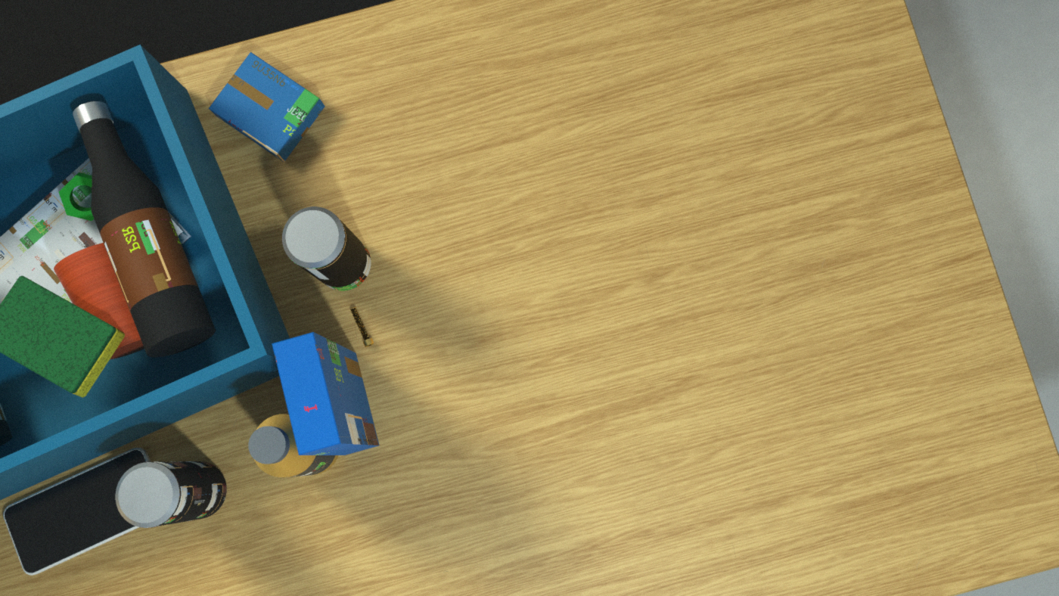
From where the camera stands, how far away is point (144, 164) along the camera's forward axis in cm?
106.2

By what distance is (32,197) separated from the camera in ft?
3.481

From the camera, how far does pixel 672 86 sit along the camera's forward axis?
1.059m

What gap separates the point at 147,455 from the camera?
1.019 metres

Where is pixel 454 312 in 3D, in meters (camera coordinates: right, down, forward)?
(-0.071, 0.014, 1.034)

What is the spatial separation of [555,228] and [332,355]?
0.259 meters

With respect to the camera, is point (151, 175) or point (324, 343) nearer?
point (324, 343)

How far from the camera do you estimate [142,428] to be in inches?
38.85

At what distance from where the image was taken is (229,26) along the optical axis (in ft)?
5.336

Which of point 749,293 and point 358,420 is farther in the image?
point 749,293

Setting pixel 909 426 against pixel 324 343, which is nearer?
pixel 324 343

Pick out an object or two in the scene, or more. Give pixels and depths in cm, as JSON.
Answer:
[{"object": "box", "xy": [324, 396], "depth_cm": 84.8}, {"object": "can", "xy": [169, 492], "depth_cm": 88.5}]

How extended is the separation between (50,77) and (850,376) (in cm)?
126.2

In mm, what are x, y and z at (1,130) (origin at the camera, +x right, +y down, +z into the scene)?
(-472, -150, 972)

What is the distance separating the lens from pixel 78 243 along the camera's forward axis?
1.029m

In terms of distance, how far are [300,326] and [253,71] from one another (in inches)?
9.85

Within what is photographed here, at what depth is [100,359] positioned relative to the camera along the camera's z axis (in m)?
0.932

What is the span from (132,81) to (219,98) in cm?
8.4
